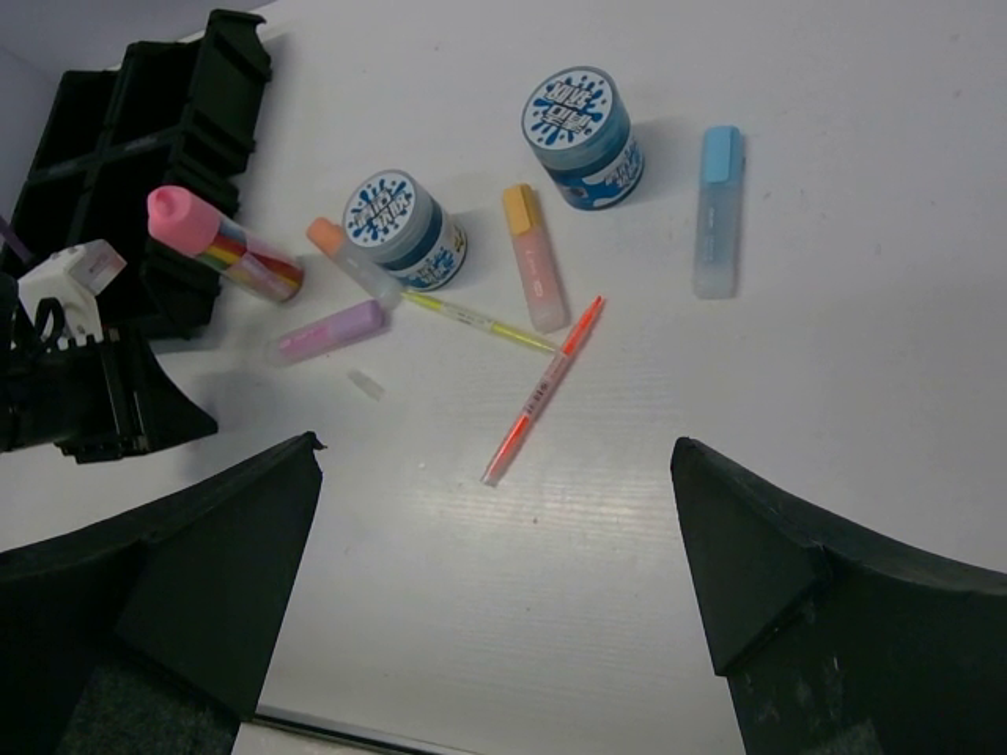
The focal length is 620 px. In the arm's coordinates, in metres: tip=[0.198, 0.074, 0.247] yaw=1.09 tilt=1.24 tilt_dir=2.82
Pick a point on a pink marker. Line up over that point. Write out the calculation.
Pink marker: at (546, 307)
Spot straight below the gripper: (686, 530)
Error right in the picture ≈ -0.077 m
Error up in the picture ≈ 0.148 m
Picture right, in the arm's axes = (cos(yaw), sin(yaw)) = (cos(1.09), sin(1.09)) = (0.462, 0.887)
Picture up, in the arm's axes = (-sin(yaw), cos(yaw)) = (-0.887, 0.462)
Move = error right × picture right + error up × picture up = -0.077 × (0.462, 0.887) + 0.148 × (-0.887, 0.462) = (-0.167, 0.000) m
New position = tip + move = (0.198, 0.074) + (-0.167, 0.000) = (0.031, 0.074) m
Length of the move = √((-0.167)² + 0.000²) = 0.167 m
Lined up already (within 0.02 m)? 0.167 ≥ 0.02, so no
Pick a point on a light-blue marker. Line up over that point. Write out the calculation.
Light-blue marker: at (718, 224)
Spot straight below the gripper: (686, 530)
Error right in the picture ≈ 0.038 m
Error up in the picture ≈ 0.181 m
Picture right, in the arm's axes = (cos(yaw), sin(yaw)) = (cos(1.09), sin(1.09)) = (0.462, 0.887)
Picture up, in the arm's axes = (-sin(yaw), cos(yaw)) = (-0.887, 0.462)
Move = error right × picture right + error up × picture up = 0.038 × (0.462, 0.887) + 0.181 × (-0.887, 0.462) = (-0.143, 0.117) m
New position = tip + move = (0.198, 0.074) + (-0.143, 0.117) = (0.055, 0.191) m
Length of the move = √((-0.143)² + 0.117²) = 0.185 m
Lined up already (within 0.02 m)? 0.185 ≥ 0.02, so no
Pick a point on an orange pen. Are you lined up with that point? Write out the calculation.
Orange pen: at (557, 368)
Spot straight below the gripper: (686, 530)
Error right in the picture ≈ -0.072 m
Error up in the picture ≈ 0.105 m
Picture right, in the arm's axes = (cos(yaw), sin(yaw)) = (cos(1.09), sin(1.09)) = (0.462, 0.887)
Picture up, in the arm's axes = (-sin(yaw), cos(yaw)) = (-0.887, 0.462)
Move = error right × picture right + error up × picture up = -0.072 × (0.462, 0.887) + 0.105 × (-0.887, 0.462) = (-0.126, -0.015) m
New position = tip + move = (0.198, 0.074) + (-0.126, -0.015) = (0.072, 0.059) m
Length of the move = √((-0.126)² + (-0.015)²) = 0.127 m
Lined up (within 0.02 m)? 0.127 ≥ 0.02, so no
